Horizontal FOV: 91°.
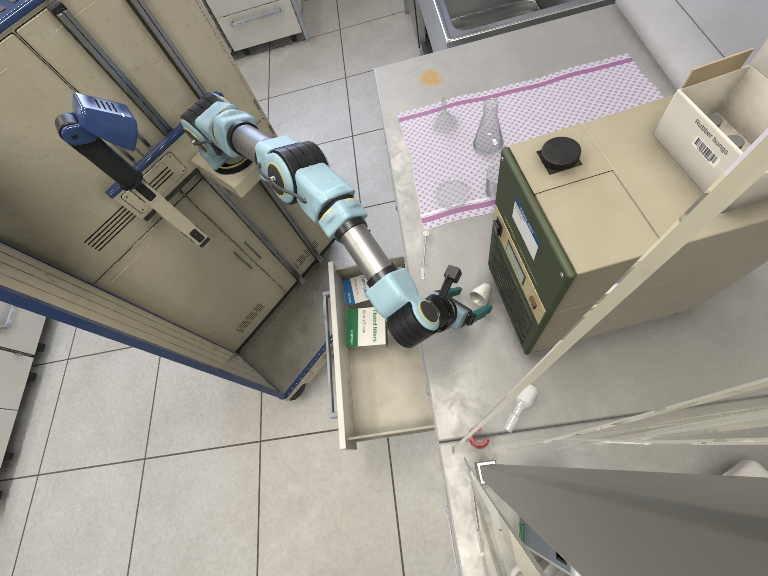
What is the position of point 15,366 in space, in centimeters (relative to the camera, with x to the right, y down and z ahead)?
(-197.2, 42.0, 200.2)

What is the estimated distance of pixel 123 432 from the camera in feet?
6.216

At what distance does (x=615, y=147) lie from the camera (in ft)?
1.707

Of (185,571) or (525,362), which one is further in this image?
(185,571)

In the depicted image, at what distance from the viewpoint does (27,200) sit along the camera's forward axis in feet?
2.831

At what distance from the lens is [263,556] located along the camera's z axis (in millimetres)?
1543

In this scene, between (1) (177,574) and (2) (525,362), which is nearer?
(2) (525,362)

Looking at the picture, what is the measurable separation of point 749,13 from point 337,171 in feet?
6.251

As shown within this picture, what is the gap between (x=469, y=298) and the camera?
88.6 cm

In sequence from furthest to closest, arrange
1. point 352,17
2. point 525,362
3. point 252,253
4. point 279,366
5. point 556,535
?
point 352,17 → point 279,366 → point 252,253 → point 525,362 → point 556,535

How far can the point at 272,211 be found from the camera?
1.481 m

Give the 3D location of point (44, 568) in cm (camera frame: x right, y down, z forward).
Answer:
(-153.5, 126.8, 169.1)

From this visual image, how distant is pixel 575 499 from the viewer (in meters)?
0.083

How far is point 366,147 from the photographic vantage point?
2397 mm

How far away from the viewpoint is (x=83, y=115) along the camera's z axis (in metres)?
0.618

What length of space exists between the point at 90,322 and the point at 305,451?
3.761 feet

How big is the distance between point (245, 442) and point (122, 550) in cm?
68.0

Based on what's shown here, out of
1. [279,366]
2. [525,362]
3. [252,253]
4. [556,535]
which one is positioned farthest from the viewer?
[279,366]

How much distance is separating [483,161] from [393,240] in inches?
41.23

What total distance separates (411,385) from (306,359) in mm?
701

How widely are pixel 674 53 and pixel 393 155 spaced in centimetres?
79.4

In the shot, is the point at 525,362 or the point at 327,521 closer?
the point at 525,362

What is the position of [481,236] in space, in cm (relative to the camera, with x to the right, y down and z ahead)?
(24.7, -13.1, 94.9)
